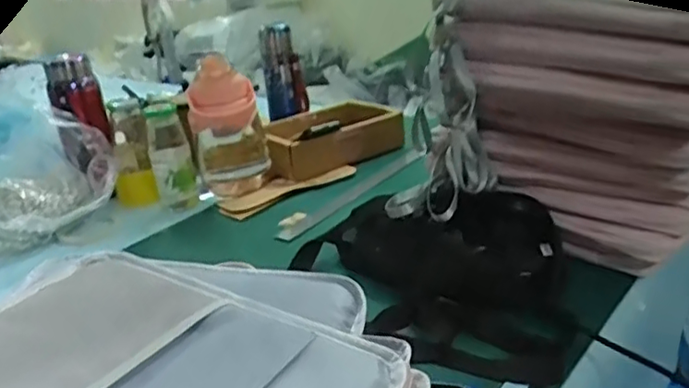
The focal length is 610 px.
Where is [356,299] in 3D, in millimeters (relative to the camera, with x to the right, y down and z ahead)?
(9, 81, 472)

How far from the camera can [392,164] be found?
3.285 feet

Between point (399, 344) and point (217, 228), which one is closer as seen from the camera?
point (399, 344)

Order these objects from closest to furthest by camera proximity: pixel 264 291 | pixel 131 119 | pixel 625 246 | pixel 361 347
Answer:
pixel 361 347, pixel 264 291, pixel 625 246, pixel 131 119

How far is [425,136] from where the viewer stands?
0.703 m

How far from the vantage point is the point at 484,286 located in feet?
2.009

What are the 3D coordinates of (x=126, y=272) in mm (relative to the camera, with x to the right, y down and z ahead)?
(-181, 66, 510)

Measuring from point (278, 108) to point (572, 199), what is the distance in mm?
584

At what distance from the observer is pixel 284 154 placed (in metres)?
0.949

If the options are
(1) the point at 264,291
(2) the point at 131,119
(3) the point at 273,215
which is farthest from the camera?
(2) the point at 131,119

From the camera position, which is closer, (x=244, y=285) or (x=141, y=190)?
(x=244, y=285)

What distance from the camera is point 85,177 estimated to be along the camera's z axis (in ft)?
3.044

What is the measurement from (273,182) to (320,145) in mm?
94

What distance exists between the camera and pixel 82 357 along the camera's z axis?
1.360 ft

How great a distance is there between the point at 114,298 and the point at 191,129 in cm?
47.2

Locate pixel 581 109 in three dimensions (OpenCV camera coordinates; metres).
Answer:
(0.234, -0.083, 0.605)

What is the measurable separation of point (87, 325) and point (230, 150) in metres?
0.487

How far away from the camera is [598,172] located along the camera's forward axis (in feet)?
2.143

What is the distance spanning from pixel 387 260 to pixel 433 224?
63 mm

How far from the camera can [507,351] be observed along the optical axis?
0.563m

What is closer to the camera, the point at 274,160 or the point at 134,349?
the point at 134,349

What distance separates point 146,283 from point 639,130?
467mm

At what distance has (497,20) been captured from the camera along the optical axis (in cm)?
56.8
